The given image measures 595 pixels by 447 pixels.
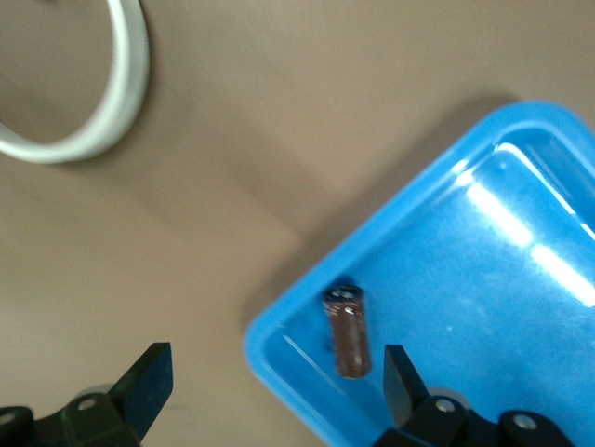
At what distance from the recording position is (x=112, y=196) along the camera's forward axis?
0.935 feet

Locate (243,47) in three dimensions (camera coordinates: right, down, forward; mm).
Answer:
(-39, -121, 241)

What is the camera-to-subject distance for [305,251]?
27.1cm

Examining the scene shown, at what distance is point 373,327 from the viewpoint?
27.5cm

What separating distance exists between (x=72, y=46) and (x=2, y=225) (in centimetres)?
16.7

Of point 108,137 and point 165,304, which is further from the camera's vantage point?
point 165,304

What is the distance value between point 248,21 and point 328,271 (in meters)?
0.173

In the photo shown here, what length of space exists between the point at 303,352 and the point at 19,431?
0.702 ft

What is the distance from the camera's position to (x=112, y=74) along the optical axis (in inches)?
10.21

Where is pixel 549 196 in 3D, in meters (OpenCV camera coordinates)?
(0.162, -0.020, 0.231)

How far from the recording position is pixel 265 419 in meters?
0.318

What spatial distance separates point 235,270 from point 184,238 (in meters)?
0.048

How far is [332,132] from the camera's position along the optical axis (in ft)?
0.807

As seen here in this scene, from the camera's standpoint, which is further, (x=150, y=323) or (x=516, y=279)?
(x=150, y=323)

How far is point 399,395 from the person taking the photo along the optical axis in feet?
0.415

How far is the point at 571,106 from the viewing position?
219mm

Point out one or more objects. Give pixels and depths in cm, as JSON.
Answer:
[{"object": "capacitor", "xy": [346, 331], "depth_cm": 25.1}]

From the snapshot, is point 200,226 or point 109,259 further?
point 109,259
